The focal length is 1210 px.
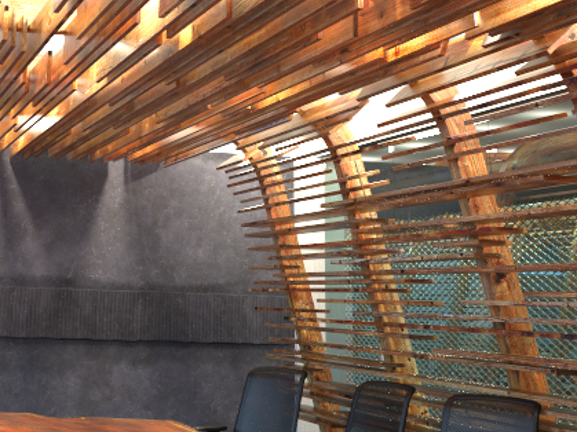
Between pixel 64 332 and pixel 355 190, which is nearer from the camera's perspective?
pixel 355 190

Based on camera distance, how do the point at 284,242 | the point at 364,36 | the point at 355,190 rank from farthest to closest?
the point at 284,242, the point at 355,190, the point at 364,36

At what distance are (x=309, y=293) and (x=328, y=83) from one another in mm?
3588

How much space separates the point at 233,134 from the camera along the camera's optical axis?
9742 mm

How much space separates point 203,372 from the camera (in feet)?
38.8

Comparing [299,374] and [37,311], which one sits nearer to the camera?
[299,374]

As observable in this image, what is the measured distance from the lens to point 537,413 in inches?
267

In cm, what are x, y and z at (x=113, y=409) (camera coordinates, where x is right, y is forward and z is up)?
(-162, 1151, -175)

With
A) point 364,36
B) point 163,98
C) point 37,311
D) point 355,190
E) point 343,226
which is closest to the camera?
point 364,36

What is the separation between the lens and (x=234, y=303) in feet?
39.2

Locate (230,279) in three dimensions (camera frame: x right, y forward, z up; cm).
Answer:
(-56, 1198, -60)

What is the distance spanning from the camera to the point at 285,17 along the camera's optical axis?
5655 millimetres

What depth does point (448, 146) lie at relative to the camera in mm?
7363

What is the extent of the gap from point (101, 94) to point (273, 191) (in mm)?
2764

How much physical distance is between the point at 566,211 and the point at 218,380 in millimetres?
6260

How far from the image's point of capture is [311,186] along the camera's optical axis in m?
8.97

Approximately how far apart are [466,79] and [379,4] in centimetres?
96

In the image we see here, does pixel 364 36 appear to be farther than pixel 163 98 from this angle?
No

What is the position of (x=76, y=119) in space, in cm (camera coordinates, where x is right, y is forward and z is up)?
(-154, 878, 69)

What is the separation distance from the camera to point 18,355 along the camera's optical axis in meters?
11.2

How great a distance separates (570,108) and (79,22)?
12.4ft

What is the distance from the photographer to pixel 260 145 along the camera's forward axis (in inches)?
376

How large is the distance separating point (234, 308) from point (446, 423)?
5.07 m
